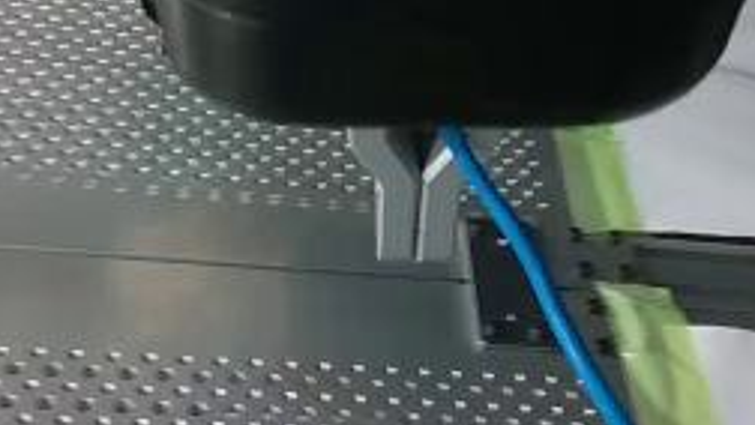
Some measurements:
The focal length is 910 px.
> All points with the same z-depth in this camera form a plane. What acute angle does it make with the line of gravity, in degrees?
49
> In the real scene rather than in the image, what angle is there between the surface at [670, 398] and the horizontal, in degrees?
2
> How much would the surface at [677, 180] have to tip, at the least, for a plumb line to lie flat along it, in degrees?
90
